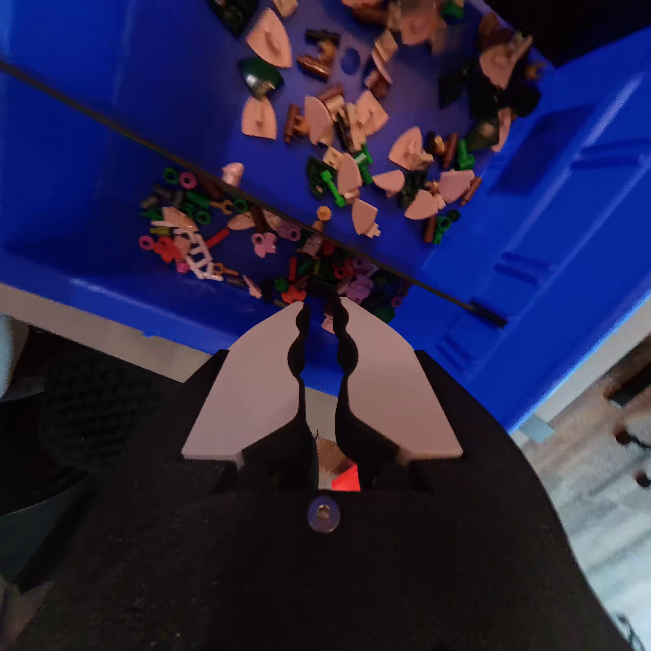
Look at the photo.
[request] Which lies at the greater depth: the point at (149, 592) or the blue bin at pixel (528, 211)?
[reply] the blue bin at pixel (528, 211)
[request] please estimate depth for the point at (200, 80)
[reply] around 128 mm
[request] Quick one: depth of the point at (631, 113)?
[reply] around 99 mm
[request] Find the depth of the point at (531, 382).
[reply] around 99 mm
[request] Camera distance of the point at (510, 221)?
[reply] around 128 mm
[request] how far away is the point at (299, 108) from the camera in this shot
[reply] around 132 mm
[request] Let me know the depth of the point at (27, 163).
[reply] around 105 mm
